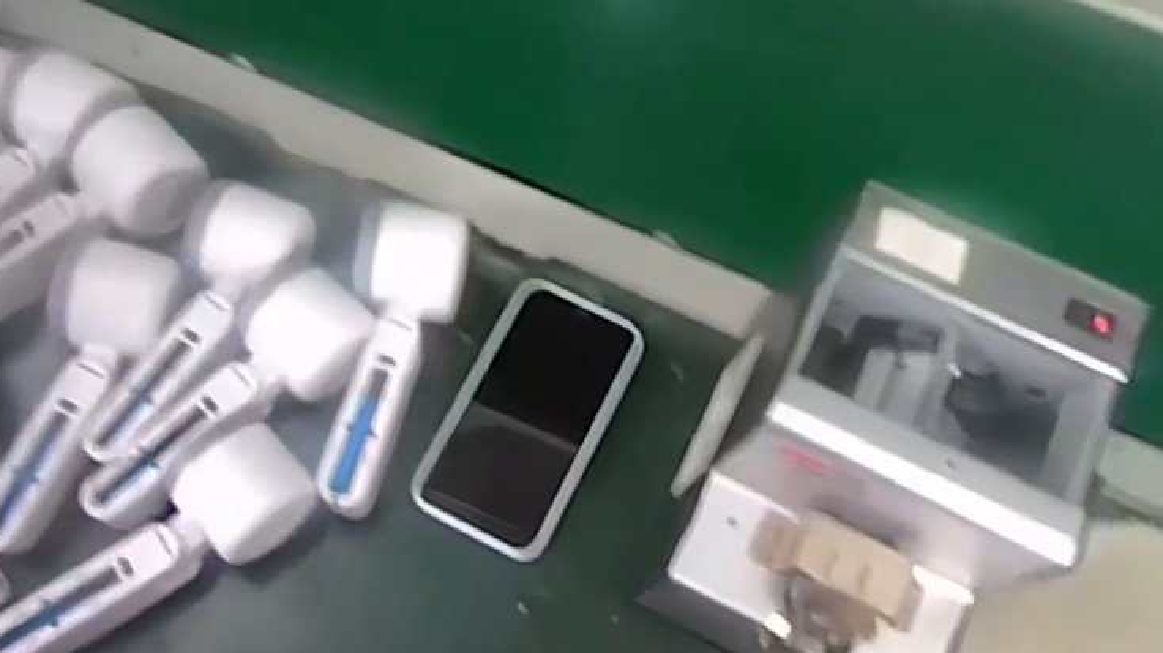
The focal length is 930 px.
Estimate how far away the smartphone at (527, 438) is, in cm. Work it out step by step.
Opposite edges: (586, 298), (468, 537)
Real size across the view ≈ 14.3 cm
Size in the image = sqrt((586 - 468)^2 + (537 - 298)^2) = 267 px
Depth = focal length * real size / size in the image = 930 * 14.3 / 267 = 49.8 cm
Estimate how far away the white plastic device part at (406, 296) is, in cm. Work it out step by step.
Opposite edges: (414, 203), (355, 520)
Real size across the view ≈ 16.5 cm
Size in the image = sqrt((414 - 355)^2 + (520 - 203)^2) = 322 px
Depth = focal length * real size / size in the image = 930 * 16.5 / 322 = 47.7 cm
